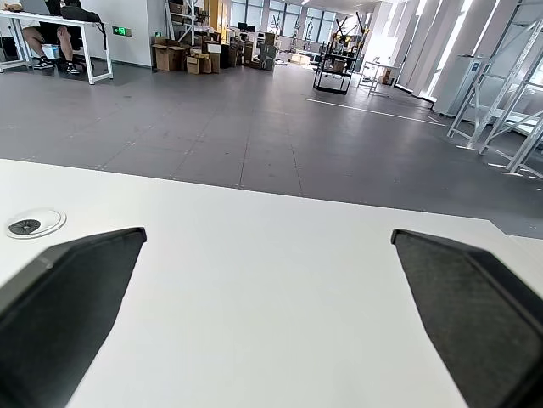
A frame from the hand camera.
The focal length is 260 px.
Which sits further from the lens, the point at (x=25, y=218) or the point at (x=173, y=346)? the point at (x=25, y=218)
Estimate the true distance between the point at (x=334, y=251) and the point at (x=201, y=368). around 22.1 centimetres
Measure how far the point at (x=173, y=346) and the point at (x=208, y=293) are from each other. around 6.0 centimetres
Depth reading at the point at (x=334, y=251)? around 36.0 centimetres
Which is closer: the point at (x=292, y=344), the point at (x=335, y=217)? the point at (x=292, y=344)
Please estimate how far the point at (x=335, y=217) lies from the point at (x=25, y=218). around 42.3 centimetres
